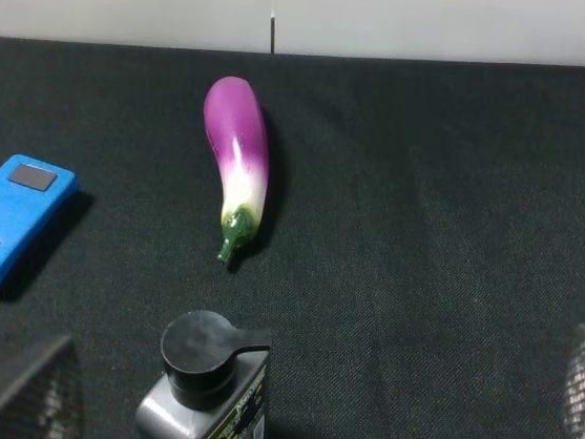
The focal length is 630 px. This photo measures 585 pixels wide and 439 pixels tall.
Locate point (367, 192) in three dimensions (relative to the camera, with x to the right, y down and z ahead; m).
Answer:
(0.063, -0.023, 0.532)

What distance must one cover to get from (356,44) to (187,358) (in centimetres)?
49.0

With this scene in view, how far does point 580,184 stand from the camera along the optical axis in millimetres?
549

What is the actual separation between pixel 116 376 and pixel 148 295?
0.064 m

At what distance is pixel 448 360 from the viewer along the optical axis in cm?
42.7

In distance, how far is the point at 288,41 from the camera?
676 mm

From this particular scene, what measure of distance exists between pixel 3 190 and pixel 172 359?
278 mm

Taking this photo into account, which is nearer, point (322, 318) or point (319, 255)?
point (322, 318)

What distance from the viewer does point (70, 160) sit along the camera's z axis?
1.788 ft

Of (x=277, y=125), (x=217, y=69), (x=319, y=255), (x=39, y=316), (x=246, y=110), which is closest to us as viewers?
(x=39, y=316)

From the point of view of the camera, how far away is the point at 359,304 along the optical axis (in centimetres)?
45.6

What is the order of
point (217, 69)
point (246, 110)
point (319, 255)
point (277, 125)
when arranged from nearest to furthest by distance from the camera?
point (319, 255)
point (246, 110)
point (277, 125)
point (217, 69)

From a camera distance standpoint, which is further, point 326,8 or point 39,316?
point 326,8

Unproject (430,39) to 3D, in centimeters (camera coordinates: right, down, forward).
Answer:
(14.5, -19.0, 66.9)

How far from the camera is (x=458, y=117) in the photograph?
0.605 meters

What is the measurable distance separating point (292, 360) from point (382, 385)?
0.061 m

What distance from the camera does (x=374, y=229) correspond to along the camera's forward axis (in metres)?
0.504

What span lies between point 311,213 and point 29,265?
0.215 metres

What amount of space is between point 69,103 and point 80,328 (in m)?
0.252

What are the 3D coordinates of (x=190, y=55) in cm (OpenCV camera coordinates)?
(-10.6, -17.0, 65.9)

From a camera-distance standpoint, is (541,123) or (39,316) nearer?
(39,316)

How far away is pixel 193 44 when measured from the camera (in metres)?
0.681

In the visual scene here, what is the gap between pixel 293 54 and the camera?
2.250 ft
